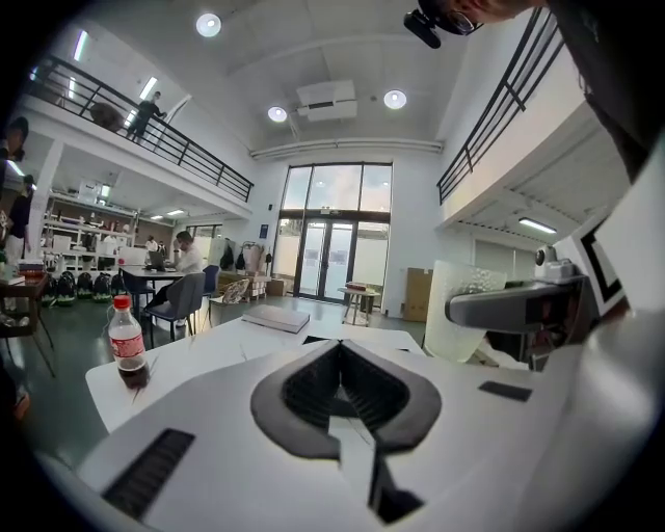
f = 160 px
The depth of the spot at 224,138 is 3.20 m.
The nearer to the camera, of the spot at 264,137 and the spot at 463,247, is the spot at 463,247.
The spot at 326,283 appears at a camera distance of 4.38 m.
The distance between the lens and the spot at 207,262 is 4.16 m.
The actual distance between the spot at 207,262 and the spot at 331,152 is close to 5.22 m.
